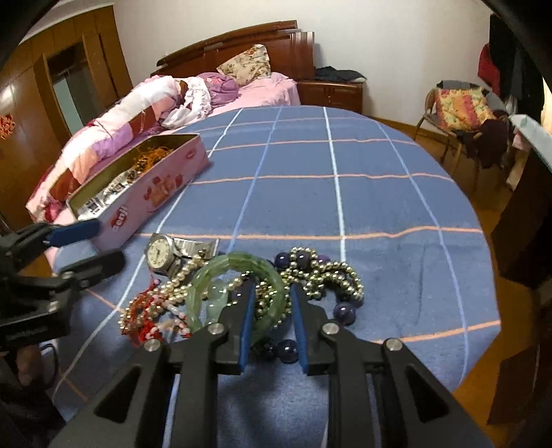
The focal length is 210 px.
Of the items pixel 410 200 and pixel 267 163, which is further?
pixel 267 163

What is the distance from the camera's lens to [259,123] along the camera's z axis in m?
0.349

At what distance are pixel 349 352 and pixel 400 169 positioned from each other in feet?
0.749

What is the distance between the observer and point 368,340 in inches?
4.10

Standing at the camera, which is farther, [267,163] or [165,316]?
[267,163]

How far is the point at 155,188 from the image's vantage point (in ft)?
0.726

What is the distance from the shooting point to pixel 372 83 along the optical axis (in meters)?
1.388

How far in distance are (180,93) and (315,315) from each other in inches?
52.40

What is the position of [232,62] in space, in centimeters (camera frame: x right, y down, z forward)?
(-31.6, -150.2, 135.9)

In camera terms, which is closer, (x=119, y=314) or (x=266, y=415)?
(x=266, y=415)

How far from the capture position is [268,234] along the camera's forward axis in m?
0.180

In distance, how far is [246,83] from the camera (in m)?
1.372

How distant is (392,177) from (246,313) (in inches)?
8.25

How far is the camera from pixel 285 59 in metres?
1.320

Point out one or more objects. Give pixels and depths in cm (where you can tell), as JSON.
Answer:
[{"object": "blue checked tablecloth", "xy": [345, 200], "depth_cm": 19.2}, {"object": "translucent green stone bangle", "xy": [238, 289]}]

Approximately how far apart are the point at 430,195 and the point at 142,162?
1.323 feet

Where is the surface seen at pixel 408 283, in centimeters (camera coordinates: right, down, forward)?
(9.6, 3.3, 12.1)

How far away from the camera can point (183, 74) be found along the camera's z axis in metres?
1.691
